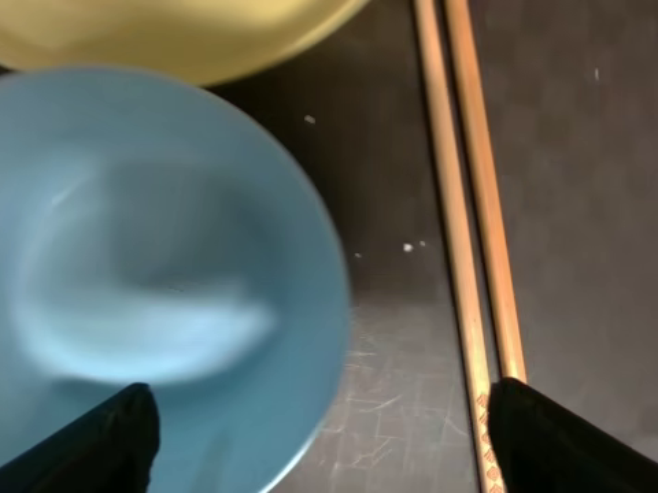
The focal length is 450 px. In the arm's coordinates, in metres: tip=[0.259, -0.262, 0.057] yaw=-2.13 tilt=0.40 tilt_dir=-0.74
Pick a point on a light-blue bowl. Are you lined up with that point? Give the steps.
Light-blue bowl: pixel (110, 255)
Spot straight below the gripper: (302, 332)
Error right in the image ≈ -0.066 m
Error up in the image ≈ 0.027 m
Image right, in the arm's axes = (cos(yaw), sin(yaw)) = (cos(-2.13), sin(-2.13)) = (-0.531, -0.848)
Image up, in the arm's axes = (-sin(yaw), cos(yaw)) = (0.848, -0.531)
Move = error right * image right + error up * image up = -0.066 * (-0.531, -0.848) + 0.027 * (0.848, -0.531) = (0.058, 0.042) m
Target = tip + move = (0.259, -0.262) + (0.058, 0.042) = (0.317, -0.220) m
Distance to move = sqrt(0.058^2 + 0.042^2) = 0.072 m
Lined up (within 0.02 m)? 0.072 >= 0.02, so no
